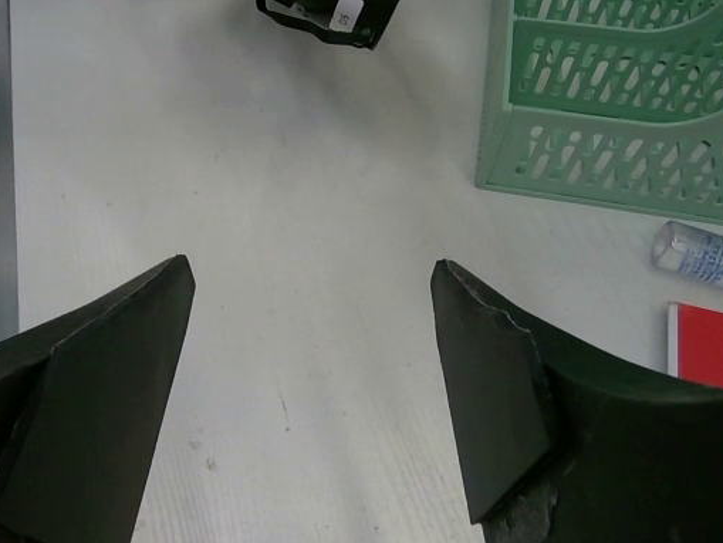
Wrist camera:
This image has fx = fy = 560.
Prompt: The red book, left of the hand or right of it?
Response: Right

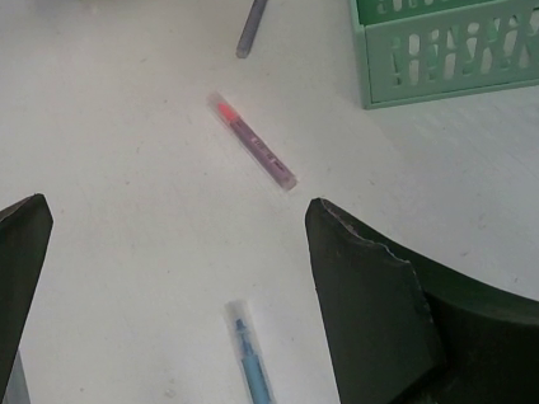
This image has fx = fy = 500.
Prompt: The marker at pixel (x=230, y=117), left of the hand or right of it?
Response: Right

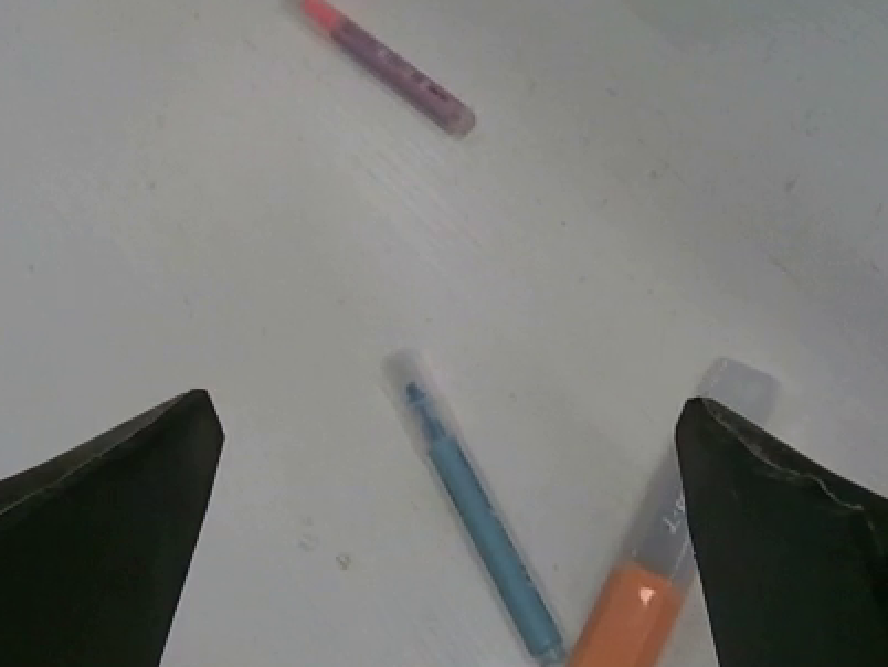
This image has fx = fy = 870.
Prompt: The orange highlighter, left of the hand or right of it?
Response: Right

